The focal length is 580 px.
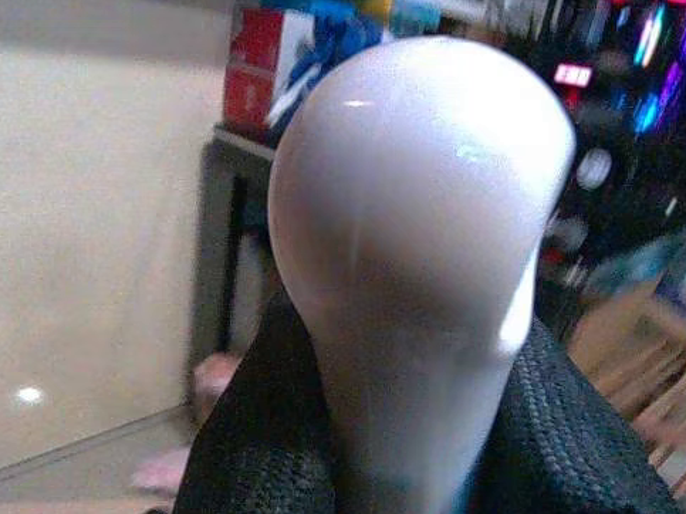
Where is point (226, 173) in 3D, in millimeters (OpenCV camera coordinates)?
(-208, -149, 1031)

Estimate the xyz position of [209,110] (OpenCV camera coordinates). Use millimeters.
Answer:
(-248, -273, 1070)

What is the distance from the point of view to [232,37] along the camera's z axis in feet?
3.430

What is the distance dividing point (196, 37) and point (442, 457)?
3.486ft

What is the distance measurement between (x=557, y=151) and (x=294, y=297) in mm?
31

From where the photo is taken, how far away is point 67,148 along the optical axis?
932mm

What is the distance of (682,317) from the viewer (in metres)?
1.132

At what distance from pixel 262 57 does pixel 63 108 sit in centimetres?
33.5

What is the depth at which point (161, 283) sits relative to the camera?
1129mm

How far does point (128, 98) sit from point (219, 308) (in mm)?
419

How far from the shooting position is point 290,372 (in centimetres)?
6.7

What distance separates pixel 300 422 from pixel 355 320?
14 mm

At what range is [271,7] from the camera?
100.6cm

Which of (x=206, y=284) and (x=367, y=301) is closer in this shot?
(x=367, y=301)

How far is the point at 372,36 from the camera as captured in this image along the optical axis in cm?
92.5

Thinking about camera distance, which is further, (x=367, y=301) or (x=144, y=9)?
(x=144, y=9)

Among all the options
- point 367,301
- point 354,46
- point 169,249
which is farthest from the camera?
point 169,249

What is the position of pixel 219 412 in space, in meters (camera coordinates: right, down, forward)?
(-0.014, 0.018, 0.067)

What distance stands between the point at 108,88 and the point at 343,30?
39.5cm

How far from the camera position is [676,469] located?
73.6 centimetres

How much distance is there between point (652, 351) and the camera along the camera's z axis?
0.994m

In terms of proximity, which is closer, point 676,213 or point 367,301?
point 367,301

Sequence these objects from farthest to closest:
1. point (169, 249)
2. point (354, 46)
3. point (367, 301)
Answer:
point (169, 249), point (354, 46), point (367, 301)
